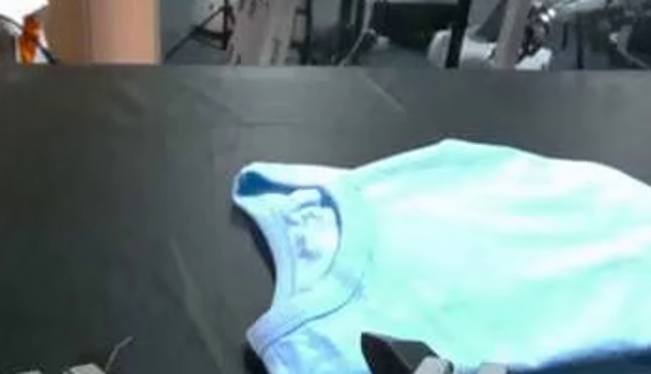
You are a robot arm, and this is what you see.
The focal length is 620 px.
The nearer to the camera, of the T-shirt seen at (527, 262) and the surface at (136, 55), is the T-shirt seen at (527, 262).
The surface at (454, 265) has a depth from the camera of 350 mm.
Out of the surface at (81, 138) and the surface at (644, 256), the one further from the camera is the surface at (81, 138).
